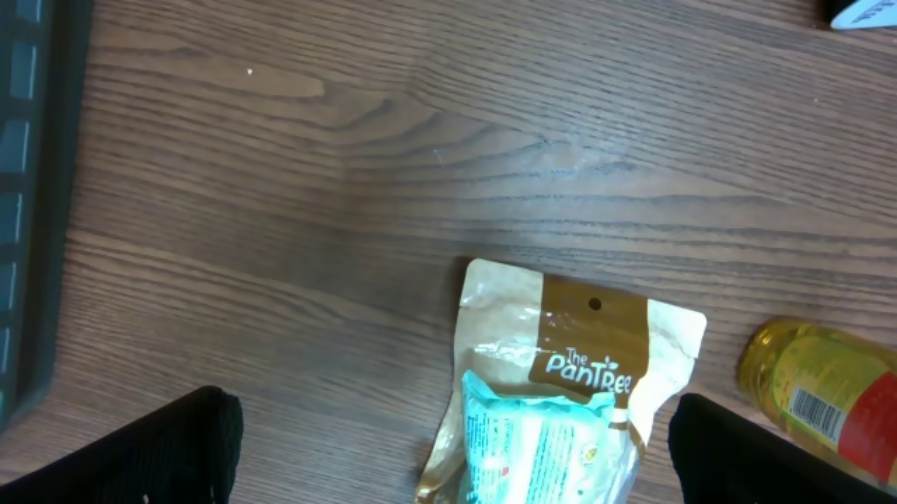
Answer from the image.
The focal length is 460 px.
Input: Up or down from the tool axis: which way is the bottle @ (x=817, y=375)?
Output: The gripper should go down.
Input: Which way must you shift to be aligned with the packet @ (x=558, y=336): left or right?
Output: right
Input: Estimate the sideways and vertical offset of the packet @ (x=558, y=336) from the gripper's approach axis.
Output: You'd move 59 millimetres right and 75 millimetres down.
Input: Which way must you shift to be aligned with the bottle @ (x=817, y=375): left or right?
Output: right
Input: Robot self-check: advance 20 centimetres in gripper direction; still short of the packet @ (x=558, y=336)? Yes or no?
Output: No.
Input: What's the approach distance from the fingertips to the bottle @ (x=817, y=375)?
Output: The bottle @ (x=817, y=375) is 107 millimetres ahead.
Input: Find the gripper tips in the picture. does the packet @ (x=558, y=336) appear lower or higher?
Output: In the picture, the packet @ (x=558, y=336) appears higher than the gripper tips.
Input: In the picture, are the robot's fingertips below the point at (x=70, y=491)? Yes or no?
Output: No.
